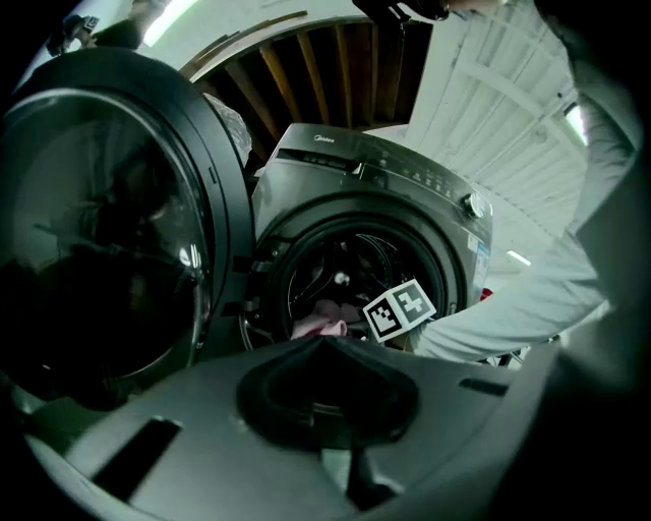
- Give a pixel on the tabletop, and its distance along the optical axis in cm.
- I can't find the tabletop in this picture.
